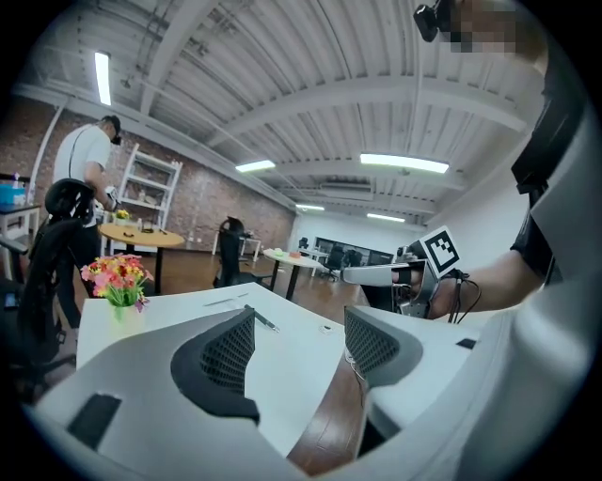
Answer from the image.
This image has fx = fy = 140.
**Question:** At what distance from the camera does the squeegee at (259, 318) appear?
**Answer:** I'd estimate 0.48 metres.

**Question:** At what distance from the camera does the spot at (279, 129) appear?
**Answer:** I'd estimate 2.27 metres.

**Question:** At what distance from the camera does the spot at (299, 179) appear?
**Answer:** I'd estimate 4.44 metres.

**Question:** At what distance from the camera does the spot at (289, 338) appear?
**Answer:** I'd estimate 0.43 metres.

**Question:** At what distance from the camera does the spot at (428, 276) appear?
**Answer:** I'd estimate 0.15 metres.

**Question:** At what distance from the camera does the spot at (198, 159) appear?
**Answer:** I'd estimate 2.78 metres.

